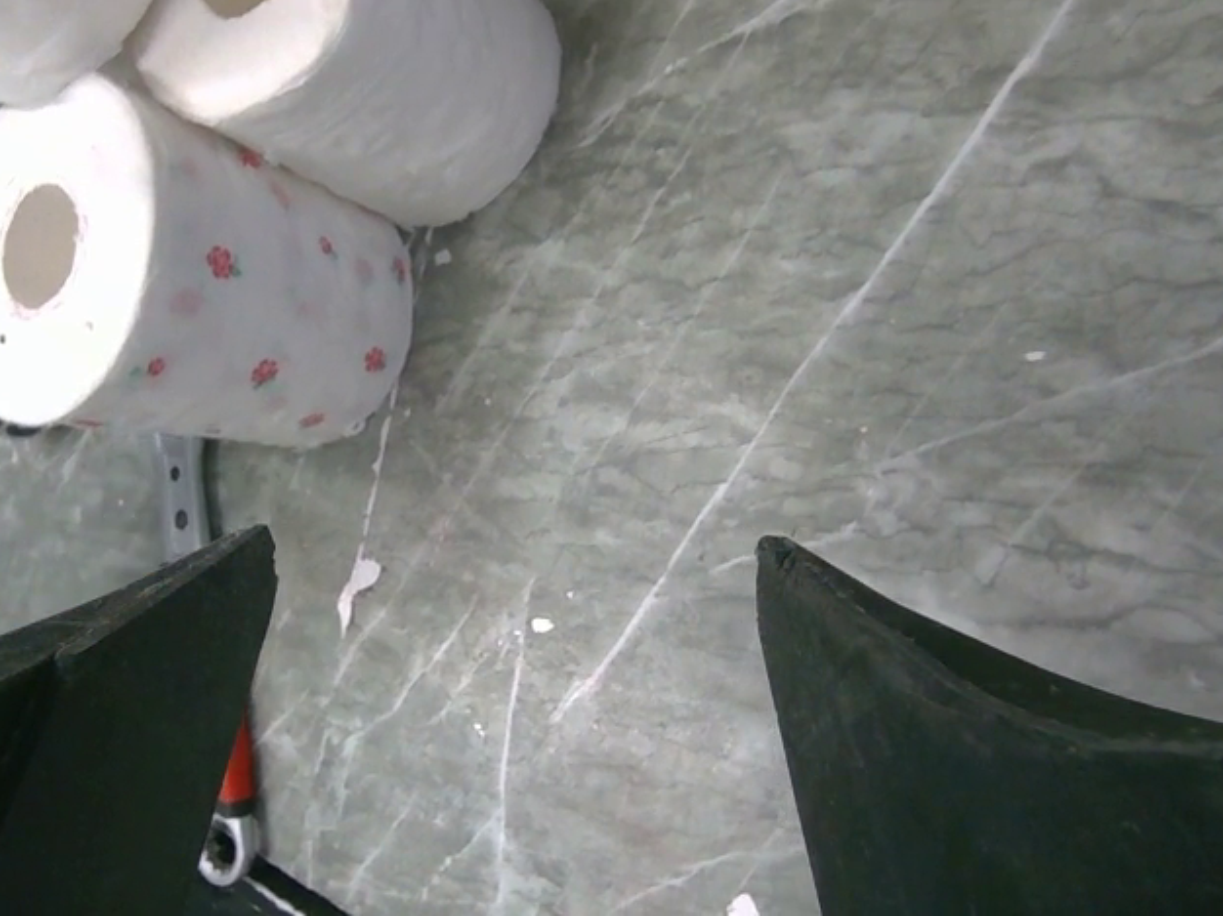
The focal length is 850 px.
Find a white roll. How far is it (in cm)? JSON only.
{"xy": [378, 77], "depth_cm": 24.1}
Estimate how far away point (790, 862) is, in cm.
25.0
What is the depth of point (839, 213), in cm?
25.7
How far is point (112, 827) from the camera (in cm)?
9.5
